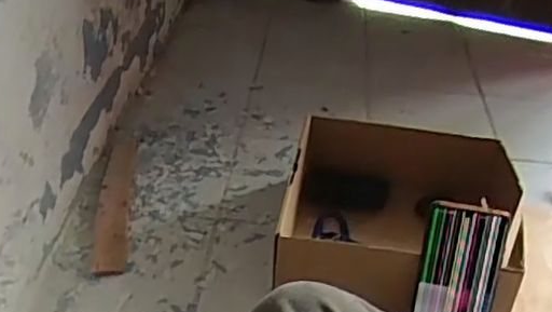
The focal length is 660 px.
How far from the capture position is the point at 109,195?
2.891ft

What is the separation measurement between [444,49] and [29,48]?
102.6 cm

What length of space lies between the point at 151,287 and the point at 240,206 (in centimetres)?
18.8

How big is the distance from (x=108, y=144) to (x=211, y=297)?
13.19 inches

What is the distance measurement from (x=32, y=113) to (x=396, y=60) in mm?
951

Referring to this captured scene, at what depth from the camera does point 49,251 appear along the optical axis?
0.781 metres

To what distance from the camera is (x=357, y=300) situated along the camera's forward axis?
0.476 metres

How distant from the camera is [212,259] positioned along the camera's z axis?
2.620 ft

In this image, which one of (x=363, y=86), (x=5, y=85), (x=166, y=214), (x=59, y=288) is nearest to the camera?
(x=5, y=85)

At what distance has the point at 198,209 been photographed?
2.873 feet

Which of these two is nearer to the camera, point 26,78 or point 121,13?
point 26,78

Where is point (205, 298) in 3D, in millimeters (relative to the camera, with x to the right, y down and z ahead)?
(-81, 163, 743)

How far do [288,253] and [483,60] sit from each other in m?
0.981

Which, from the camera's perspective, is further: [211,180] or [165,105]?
[165,105]

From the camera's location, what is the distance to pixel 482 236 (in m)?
0.657

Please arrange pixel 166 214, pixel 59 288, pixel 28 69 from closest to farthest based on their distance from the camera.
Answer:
pixel 28 69 < pixel 59 288 < pixel 166 214

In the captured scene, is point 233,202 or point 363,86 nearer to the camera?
point 233,202

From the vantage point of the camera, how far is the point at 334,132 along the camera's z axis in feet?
2.900

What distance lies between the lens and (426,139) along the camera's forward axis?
88.5 cm

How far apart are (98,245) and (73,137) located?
0.147 meters

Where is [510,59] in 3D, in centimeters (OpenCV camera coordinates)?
(51.9, -21.2, 147.7)

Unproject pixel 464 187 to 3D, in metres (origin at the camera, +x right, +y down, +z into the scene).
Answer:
(0.255, 0.043, 0.898)

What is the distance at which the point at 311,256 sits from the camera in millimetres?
685
